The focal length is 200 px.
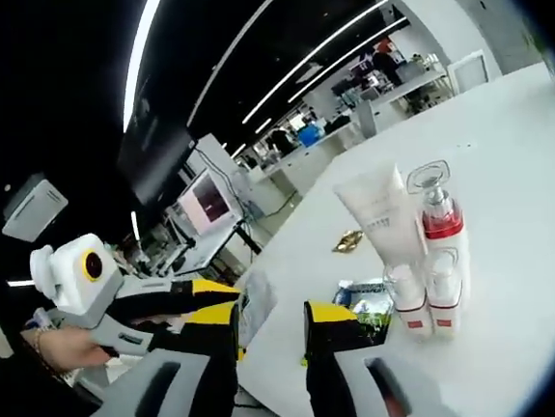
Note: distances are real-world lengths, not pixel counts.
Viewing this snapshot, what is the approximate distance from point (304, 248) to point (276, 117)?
5.385 m

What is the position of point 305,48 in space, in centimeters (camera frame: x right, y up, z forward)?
(66.5, 360.7, 354.1)

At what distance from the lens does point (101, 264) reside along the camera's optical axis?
12.5cm

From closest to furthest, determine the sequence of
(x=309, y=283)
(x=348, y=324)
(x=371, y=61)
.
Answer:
(x=348, y=324), (x=309, y=283), (x=371, y=61)

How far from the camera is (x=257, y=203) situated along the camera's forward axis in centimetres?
399.3

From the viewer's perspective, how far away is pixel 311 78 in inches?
184.60

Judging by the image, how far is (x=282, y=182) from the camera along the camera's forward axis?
4.015 meters

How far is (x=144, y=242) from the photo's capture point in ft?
11.923

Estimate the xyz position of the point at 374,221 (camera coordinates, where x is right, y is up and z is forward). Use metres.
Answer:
(0.084, -0.011, 0.164)

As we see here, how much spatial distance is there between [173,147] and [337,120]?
234.2cm

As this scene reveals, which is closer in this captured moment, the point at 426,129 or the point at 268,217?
the point at 426,129

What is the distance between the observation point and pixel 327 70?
14.445 feet

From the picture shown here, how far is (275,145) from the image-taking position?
14.840 ft

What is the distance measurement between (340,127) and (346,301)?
253.9 cm

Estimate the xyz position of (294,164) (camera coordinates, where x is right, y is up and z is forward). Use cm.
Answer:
(26.2, 66.0, 301.7)

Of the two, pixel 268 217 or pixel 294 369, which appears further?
pixel 268 217

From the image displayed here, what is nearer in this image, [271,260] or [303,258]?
[303,258]

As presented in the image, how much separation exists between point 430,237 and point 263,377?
306 millimetres

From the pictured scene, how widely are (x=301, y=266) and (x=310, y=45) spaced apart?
193.46 inches

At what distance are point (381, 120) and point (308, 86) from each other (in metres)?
3.813

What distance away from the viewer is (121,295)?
140mm

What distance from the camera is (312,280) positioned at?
0.400 m

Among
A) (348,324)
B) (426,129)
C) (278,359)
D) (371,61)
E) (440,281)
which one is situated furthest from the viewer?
(371,61)
